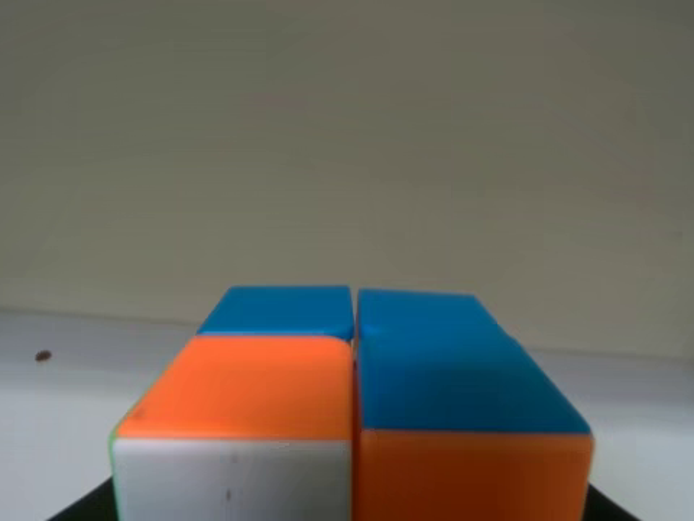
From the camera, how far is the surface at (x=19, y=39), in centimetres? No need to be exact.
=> About 22 cm
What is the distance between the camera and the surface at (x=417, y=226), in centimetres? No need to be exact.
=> About 28 cm
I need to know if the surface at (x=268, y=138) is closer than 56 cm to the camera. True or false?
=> True
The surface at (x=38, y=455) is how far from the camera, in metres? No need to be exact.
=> About 0.22 m
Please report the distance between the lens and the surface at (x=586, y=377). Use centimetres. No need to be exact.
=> About 31 cm
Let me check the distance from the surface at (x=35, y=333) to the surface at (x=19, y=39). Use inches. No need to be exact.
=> About 7 in
